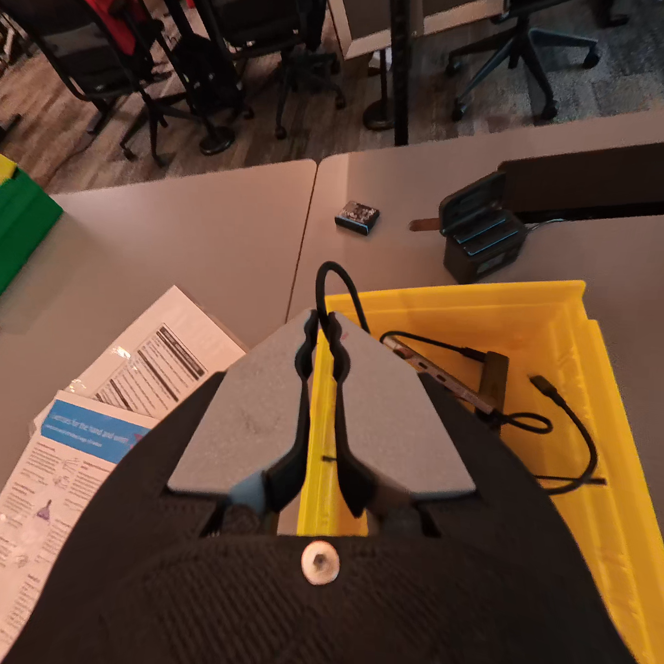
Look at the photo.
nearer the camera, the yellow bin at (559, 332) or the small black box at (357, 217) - the yellow bin
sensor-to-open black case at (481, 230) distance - 0.354 meters
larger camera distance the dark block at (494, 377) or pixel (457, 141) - pixel (457, 141)
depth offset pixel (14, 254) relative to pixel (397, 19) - 0.142 meters
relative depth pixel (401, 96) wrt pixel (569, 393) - 0.293 meters
